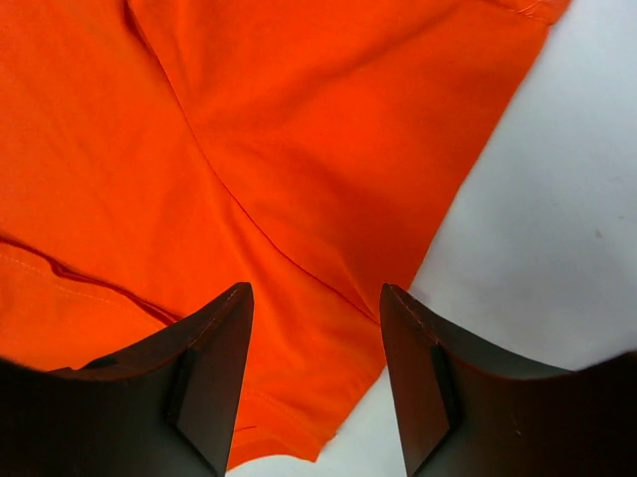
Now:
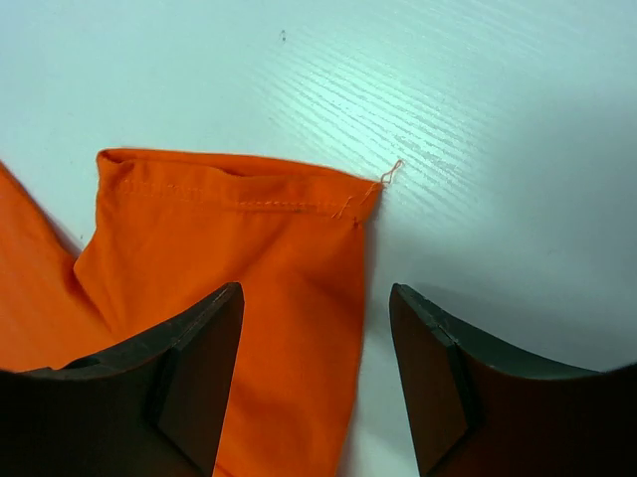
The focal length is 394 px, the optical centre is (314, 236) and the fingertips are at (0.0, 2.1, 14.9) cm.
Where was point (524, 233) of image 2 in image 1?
out of view
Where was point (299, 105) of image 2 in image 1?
out of view
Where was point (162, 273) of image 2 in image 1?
[267, 35]
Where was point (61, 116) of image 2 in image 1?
out of view
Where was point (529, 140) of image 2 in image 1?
out of view
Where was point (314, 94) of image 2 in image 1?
out of view
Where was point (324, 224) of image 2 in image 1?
[505, 18]
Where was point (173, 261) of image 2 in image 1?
[287, 23]
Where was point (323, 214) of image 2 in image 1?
[508, 6]
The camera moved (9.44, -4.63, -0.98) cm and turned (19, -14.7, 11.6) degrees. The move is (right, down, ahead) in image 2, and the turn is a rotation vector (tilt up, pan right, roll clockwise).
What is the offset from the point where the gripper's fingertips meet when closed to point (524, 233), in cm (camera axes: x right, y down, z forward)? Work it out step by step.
Same point in image 1: out of view, so can't triangulate
Estimated depth ≈ 13.4 cm
Right of the camera = (x − centre x) × depth / focal length = (524 − 314) × 13.4 / 394 = 7.1 cm
Down from the camera = (y − centre y) × depth / focal length = (233 − 236) × 13.4 / 394 = -0.1 cm
Offset = (right, down, depth) − fingertips = (7.1, -0.1, 13.4) − (0.0, 2.1, 14.9) = (7.1, -2.2, -1.5) cm
Between the fingers? no
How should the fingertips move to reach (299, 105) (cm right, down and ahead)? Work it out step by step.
Same point in image 1: out of view, so can't triangulate
Estimated depth ≈ 16.0 cm
Right of the camera = (x − centre x) × depth / focal length = (299 − 314) × 16.0 / 394 = -0.6 cm
Down from the camera = (y − centre y) × depth / focal length = (105 − 236) × 16.0 / 394 = -5.3 cm
Offset = (right, down, depth) − fingertips = (-0.6, -5.3, 16.0) − (0.0, 2.1, 14.9) = (-0.6, -7.4, 1.1) cm
Between the fingers? no
